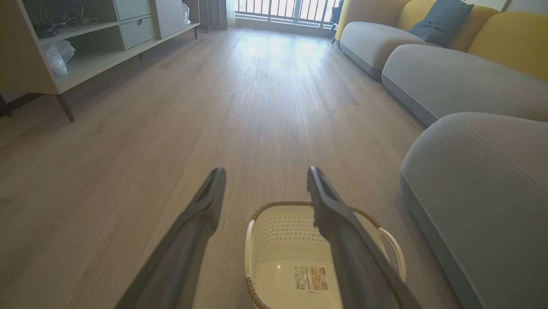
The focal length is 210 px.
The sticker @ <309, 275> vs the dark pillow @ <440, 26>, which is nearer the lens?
sticker

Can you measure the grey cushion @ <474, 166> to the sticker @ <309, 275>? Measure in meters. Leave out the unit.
0.445

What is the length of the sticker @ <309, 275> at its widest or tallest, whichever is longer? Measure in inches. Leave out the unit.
3.2

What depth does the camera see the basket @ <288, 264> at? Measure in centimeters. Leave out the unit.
51.9

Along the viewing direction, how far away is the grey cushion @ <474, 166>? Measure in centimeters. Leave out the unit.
44.3

